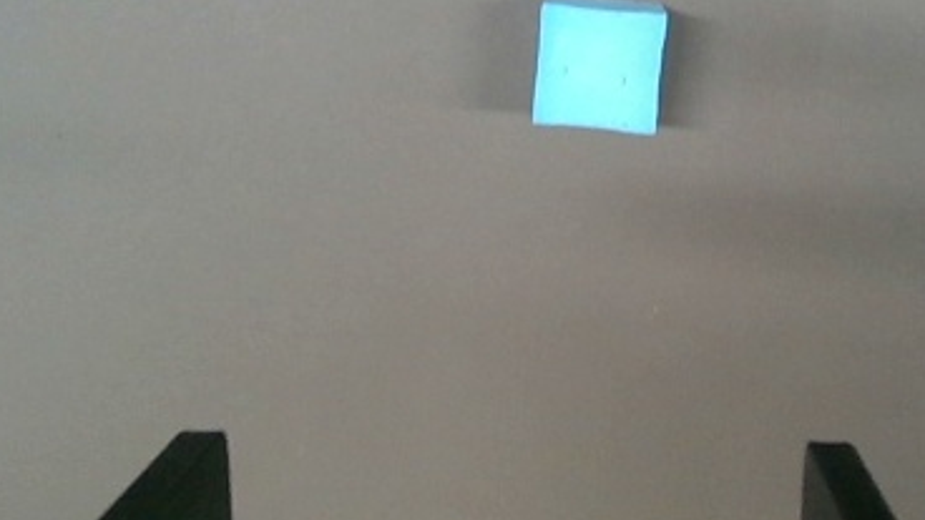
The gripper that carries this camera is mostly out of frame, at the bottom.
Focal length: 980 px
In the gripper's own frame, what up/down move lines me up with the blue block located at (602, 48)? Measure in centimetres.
7.3 centimetres up
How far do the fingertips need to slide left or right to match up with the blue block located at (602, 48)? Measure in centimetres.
2.1 centimetres to the right
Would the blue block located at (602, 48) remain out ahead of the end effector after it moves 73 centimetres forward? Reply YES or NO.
NO
